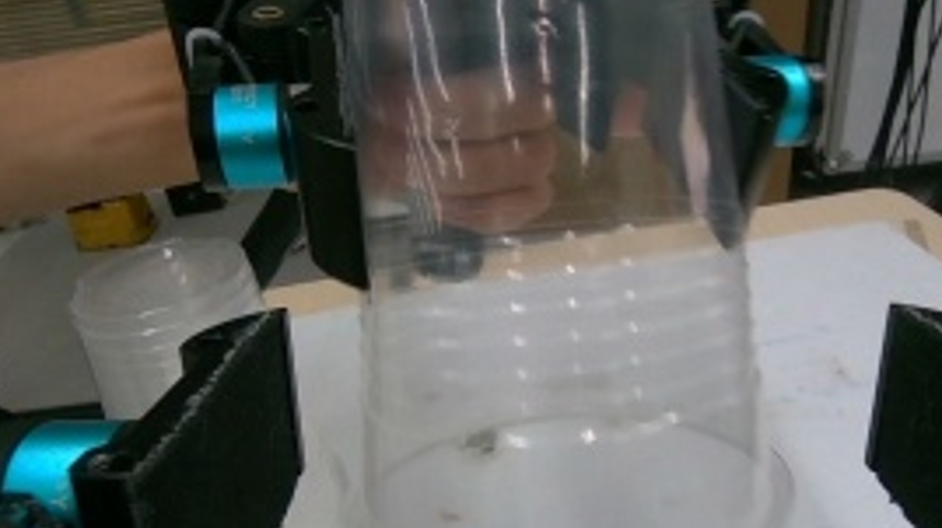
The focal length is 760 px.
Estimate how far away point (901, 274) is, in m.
0.52
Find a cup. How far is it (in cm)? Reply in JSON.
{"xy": [176, 284], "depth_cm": 21.1}
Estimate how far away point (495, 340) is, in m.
0.10
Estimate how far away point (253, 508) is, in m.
0.09
